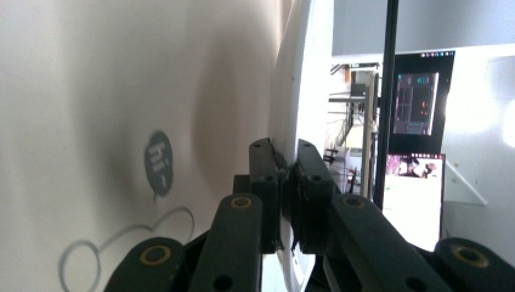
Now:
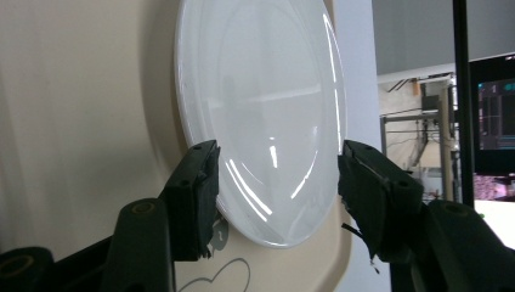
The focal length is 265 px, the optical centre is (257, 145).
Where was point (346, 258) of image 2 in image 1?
hidden
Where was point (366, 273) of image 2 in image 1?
hidden
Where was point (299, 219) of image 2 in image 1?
hidden
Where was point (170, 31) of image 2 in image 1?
out of view
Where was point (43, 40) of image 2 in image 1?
out of view
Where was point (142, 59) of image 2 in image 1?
out of view
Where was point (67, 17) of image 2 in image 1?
out of view
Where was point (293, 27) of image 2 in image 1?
out of view
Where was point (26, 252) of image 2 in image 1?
on the gripper
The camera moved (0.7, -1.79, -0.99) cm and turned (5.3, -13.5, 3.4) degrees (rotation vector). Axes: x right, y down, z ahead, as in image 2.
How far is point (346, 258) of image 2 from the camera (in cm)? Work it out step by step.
Same point in image 1: hidden, so can't triangulate
Depth by eye ≈ 28.6 cm
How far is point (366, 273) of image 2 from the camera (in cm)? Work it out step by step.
Same point in image 1: hidden, so can't triangulate
Depth by eye ≈ 38.0 cm
